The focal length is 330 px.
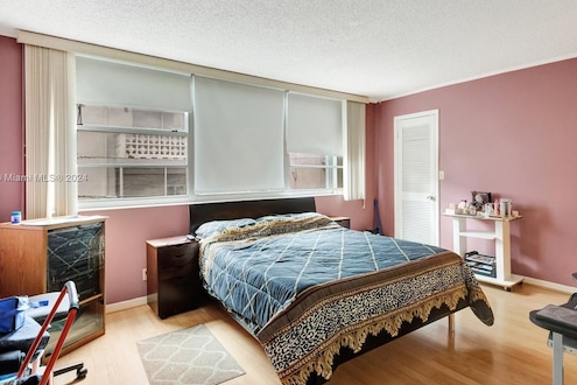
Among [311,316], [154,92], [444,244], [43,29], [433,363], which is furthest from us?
[444,244]

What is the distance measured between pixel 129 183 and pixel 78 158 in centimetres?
50

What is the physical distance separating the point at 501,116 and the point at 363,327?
3.31m

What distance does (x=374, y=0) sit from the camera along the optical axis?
7.20 feet

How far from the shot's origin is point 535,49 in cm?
304

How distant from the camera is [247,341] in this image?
2.74 meters

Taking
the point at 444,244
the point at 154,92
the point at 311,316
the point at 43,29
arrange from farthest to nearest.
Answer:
the point at 444,244 > the point at 154,92 > the point at 43,29 > the point at 311,316

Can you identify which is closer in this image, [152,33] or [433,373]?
[433,373]

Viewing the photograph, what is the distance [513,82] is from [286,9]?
3.00 metres

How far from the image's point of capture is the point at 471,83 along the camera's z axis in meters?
4.06

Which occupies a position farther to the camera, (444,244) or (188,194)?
(444,244)

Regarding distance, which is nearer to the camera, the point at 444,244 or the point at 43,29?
the point at 43,29

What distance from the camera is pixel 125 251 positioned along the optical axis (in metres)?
3.41

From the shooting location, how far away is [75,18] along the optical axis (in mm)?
2573

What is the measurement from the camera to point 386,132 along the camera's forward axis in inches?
209

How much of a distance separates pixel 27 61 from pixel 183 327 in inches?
103

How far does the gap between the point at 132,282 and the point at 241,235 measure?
120cm

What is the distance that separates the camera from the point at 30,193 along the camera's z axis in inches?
115

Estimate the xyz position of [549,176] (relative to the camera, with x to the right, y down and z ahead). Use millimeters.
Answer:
(2930, -178, 3446)

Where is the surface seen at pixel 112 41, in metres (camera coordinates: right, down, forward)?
(-1.58, -1.37, 3.02)

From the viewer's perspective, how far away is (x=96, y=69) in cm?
323

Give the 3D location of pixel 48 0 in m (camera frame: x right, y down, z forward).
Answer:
(-1.66, -1.33, 2.33)

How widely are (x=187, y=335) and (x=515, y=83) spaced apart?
4.40 m
